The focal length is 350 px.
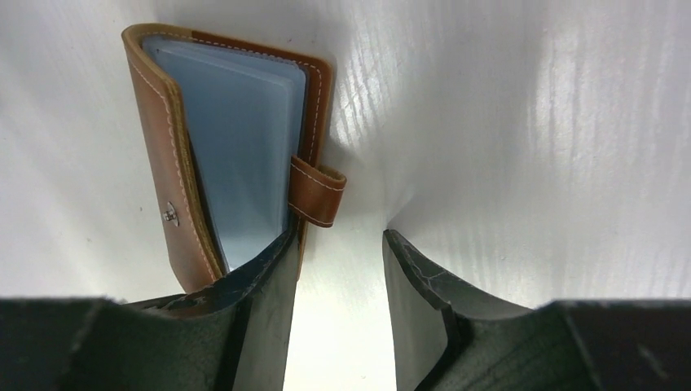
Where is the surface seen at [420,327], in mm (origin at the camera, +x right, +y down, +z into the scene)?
(16, 27, 74)

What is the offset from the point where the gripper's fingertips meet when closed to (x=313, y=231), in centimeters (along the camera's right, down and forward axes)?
(-1.3, 0.0, 1.5)

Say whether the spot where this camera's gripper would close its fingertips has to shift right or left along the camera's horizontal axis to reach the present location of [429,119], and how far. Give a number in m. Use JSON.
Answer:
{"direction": "right", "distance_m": 0.031}

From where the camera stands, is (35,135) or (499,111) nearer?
(499,111)

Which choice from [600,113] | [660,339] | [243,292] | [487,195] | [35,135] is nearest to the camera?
[660,339]

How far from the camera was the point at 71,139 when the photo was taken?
192 mm

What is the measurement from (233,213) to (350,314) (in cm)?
8.7

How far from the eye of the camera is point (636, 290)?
0.413ft

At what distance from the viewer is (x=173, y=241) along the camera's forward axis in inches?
5.37

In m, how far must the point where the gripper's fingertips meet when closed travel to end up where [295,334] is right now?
0.092

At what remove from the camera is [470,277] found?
0.483 ft

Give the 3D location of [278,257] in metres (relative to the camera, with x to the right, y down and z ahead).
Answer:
(-0.020, 0.019, 0.108)

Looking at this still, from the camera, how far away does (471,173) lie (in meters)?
0.126

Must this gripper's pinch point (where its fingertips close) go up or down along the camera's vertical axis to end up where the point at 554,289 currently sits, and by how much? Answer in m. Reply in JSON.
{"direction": "down", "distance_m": 0.020}

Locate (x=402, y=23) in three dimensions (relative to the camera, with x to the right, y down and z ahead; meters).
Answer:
(0.019, -0.055, 0.111)

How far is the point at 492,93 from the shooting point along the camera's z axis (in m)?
0.111

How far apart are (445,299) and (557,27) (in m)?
0.082

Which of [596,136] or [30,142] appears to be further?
[30,142]

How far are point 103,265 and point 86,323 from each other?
26.1 centimetres

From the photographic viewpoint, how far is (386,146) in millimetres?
132

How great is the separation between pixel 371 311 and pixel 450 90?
11.4 cm

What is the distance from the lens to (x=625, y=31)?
0.094m

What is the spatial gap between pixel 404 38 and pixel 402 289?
78 mm

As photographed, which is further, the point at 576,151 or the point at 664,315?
the point at 576,151

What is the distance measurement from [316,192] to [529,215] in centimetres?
7.8

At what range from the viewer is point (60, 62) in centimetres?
16.8

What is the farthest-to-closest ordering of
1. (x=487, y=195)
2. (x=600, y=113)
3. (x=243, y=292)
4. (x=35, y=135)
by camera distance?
(x=35, y=135)
(x=487, y=195)
(x=600, y=113)
(x=243, y=292)
